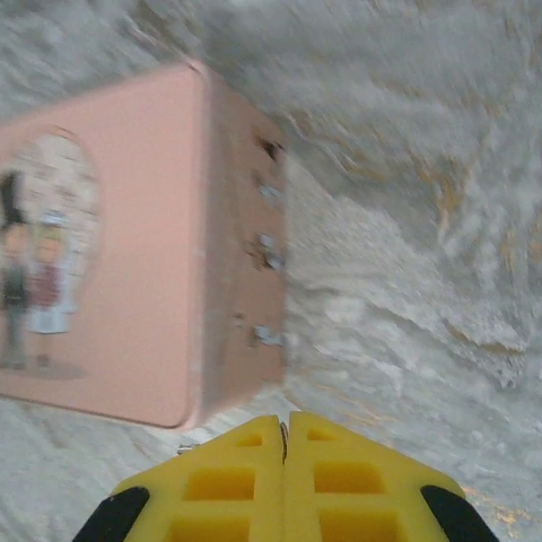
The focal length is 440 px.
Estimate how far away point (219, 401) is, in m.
0.209
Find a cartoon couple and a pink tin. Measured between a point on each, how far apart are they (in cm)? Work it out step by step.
Cartoon couple: at (35, 293), depth ≈ 25.6 cm
Pink tin: at (111, 285), depth ≈ 22.5 cm
Offset across the image ≈ 5.6 cm
Depth offset = 25.6 - 22.5 = 3.1 cm
Distance = √(offset across the image² + depth offset²) = √(5.6² + 3.1²) = 6.4 cm
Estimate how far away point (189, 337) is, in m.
0.198
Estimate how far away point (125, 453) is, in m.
0.328
